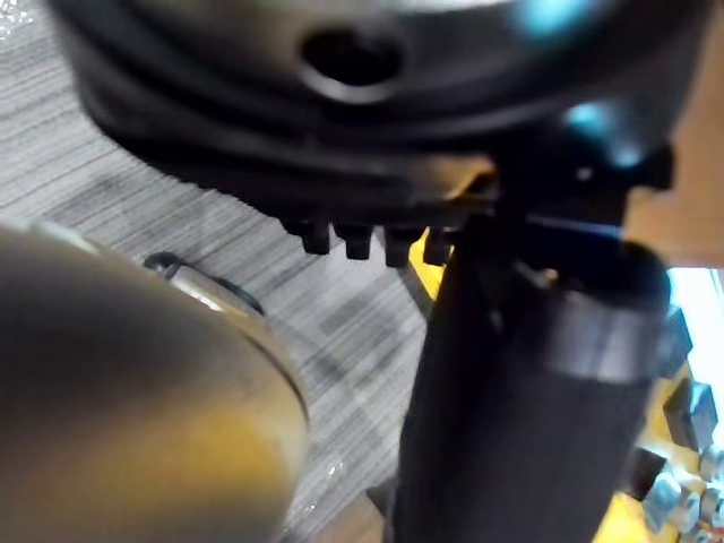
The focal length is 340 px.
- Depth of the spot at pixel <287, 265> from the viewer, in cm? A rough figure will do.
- Around 63 centimeters
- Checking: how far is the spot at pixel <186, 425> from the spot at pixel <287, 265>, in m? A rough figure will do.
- Around 0.55 meters
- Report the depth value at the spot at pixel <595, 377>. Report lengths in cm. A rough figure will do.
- Around 5 centimeters
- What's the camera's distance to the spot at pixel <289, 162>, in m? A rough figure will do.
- Around 0.05 meters
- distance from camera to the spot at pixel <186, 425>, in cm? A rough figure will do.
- Around 9 centimeters
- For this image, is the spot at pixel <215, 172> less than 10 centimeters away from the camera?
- Yes
